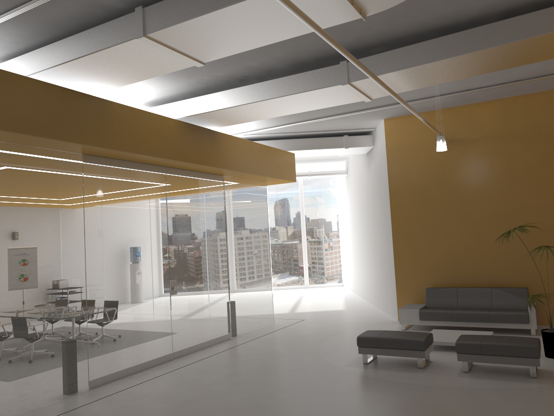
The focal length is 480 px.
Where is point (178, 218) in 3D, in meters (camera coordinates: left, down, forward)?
(1.75, 0.18, 8.53)

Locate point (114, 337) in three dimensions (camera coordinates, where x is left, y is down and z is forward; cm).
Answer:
(239, 190, 708)

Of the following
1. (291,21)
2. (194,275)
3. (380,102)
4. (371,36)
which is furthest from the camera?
(380,102)

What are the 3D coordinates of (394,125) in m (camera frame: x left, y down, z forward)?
(-2.62, -1.84, 10.73)

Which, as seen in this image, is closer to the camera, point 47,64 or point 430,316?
point 47,64

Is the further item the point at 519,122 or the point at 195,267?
the point at 519,122

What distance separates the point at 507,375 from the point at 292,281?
12.6m

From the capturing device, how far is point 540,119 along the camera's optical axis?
9319mm

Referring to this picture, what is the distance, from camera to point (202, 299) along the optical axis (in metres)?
8.92

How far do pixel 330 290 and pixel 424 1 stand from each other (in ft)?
43.4

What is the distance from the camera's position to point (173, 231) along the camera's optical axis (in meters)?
8.38

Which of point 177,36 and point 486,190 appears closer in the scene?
point 177,36

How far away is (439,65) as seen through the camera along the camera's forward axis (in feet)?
20.3

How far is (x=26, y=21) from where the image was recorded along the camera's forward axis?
537 centimetres

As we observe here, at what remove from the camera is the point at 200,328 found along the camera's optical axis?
8.82 metres

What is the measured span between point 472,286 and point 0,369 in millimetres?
8381

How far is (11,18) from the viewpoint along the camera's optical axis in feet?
17.4

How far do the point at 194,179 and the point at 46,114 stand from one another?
136 inches

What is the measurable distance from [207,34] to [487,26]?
3.36 m

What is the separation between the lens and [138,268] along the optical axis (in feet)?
24.9

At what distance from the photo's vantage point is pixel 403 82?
6763 mm

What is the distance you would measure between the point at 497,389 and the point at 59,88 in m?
6.48

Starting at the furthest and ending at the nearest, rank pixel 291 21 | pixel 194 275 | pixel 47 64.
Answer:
pixel 194 275 → pixel 47 64 → pixel 291 21
